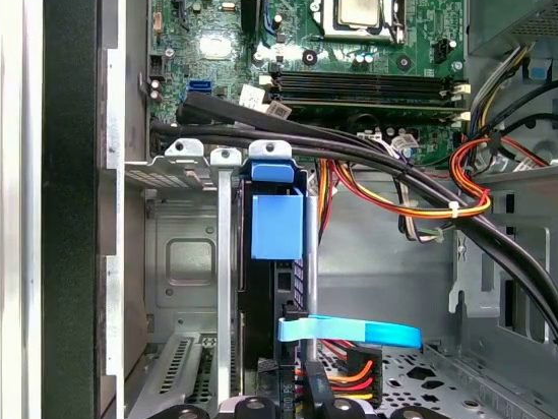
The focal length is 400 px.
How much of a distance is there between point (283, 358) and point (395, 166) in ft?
0.475

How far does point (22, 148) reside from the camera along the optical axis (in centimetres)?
30.2

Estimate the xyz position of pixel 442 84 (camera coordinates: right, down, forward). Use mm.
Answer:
(127, -97, 316)

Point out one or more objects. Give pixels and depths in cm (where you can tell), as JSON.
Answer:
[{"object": "disk", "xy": [275, 276], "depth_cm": 16.7}, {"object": "red-yellow-black power plug", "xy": [354, 371]}, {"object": "blue ribbon cable", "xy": [348, 332]}]

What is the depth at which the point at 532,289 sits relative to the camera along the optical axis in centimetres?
21.3

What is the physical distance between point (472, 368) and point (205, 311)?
20.4 centimetres

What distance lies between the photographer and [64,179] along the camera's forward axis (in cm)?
13.8

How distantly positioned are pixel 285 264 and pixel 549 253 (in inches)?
6.66

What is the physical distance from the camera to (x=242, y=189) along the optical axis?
0.169 metres

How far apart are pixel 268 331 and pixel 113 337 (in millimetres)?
61

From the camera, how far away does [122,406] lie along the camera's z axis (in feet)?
0.481

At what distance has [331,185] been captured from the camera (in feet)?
0.824

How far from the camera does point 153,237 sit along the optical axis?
12.12 inches

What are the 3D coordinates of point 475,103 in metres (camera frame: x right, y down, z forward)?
(0.156, -0.085, 0.325)

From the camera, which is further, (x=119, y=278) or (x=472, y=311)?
(x=472, y=311)

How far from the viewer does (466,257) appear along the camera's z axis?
10.96 inches

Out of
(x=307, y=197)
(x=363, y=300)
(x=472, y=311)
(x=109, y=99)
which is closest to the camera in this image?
(x=109, y=99)

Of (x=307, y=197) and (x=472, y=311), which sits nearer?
(x=307, y=197)
